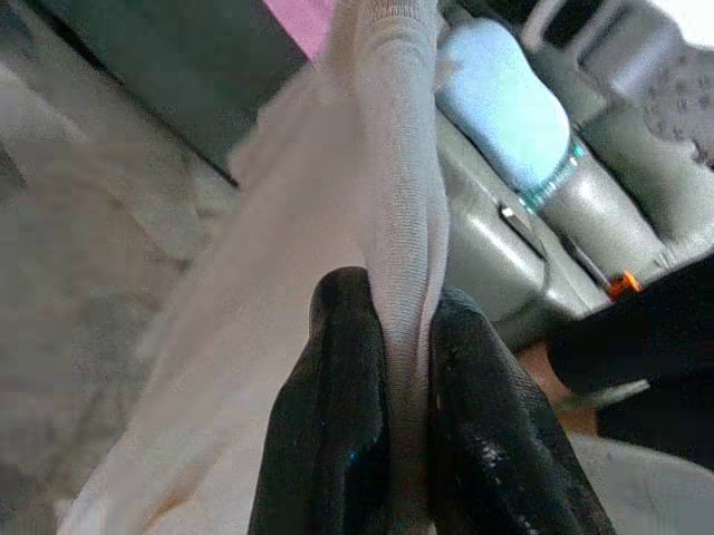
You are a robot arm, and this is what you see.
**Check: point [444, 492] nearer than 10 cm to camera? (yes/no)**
Yes

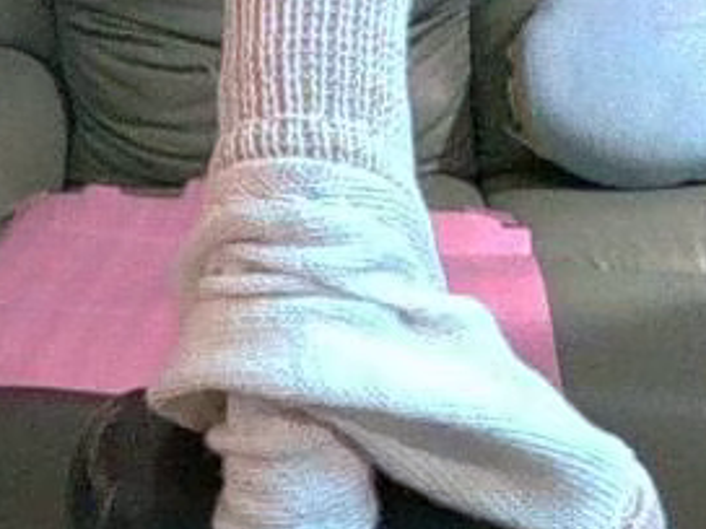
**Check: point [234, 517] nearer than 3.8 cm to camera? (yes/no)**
No

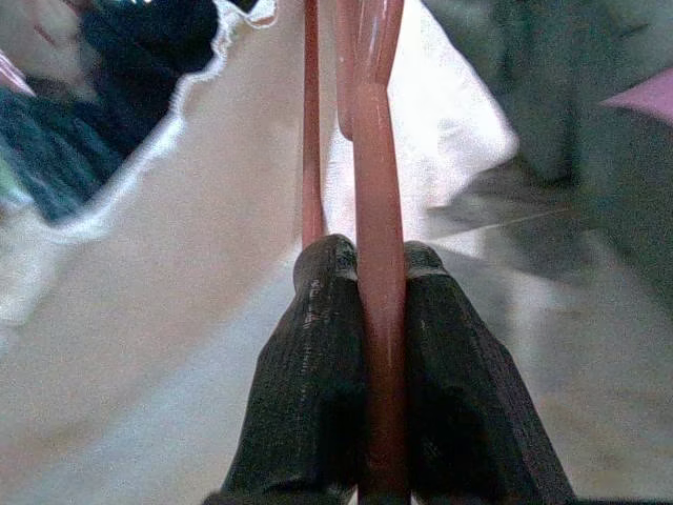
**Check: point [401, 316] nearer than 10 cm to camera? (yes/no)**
Yes

